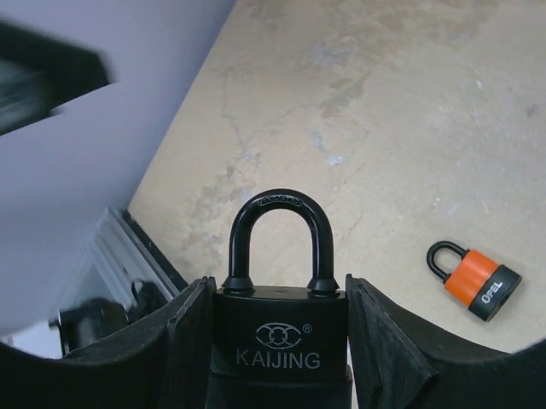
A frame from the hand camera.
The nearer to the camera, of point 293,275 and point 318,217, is point 318,217.
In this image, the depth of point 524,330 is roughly 282 millimeters.
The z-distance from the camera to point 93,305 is 417 millimeters.
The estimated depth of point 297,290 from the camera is 137 millimeters.
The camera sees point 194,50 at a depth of 627 millimeters.
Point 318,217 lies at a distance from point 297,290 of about 29 millimeters.
